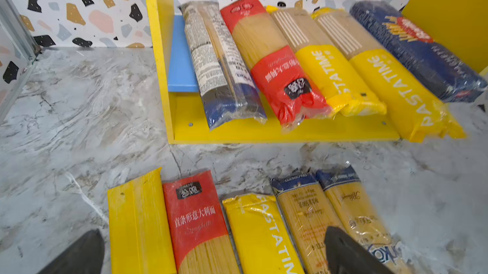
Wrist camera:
**Question:** Tell me whether the red pack at 192,202 needs to go down or up in the image to reach the Barilla pack at 437,68.
Options: up | down
**Answer:** up

**Question:** Is the gripper to the right or left of the red pack at 192,202 in the image?
Options: right | left
**Answer:** right

**Question:** In the camera image, which side of the hand is the Barilla pack at 437,68 on: right or left?
Options: right | left
**Answer:** right

